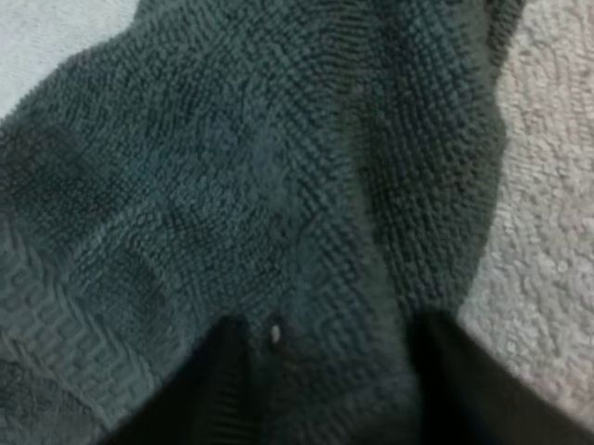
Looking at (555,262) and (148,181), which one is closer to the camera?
(555,262)

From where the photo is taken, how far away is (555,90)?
0.409 ft

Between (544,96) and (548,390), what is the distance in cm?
6.4

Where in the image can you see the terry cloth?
[261, 167]

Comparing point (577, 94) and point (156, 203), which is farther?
point (156, 203)

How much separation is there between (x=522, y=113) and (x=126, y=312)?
0.115 metres

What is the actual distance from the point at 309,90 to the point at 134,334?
8.2 cm

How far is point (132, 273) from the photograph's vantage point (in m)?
0.162

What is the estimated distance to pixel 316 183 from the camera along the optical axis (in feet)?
0.417

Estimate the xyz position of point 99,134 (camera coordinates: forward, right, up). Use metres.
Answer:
(0.168, -0.060, 0.029)

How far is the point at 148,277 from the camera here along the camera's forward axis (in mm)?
160

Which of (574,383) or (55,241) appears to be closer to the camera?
(574,383)

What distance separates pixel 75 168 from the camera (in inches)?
6.52

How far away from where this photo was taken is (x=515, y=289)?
12.5 cm

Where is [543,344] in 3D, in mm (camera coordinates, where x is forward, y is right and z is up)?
(122, 51, -24)

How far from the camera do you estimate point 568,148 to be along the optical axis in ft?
0.404

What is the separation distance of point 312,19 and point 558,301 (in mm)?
87

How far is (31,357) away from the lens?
0.589 ft
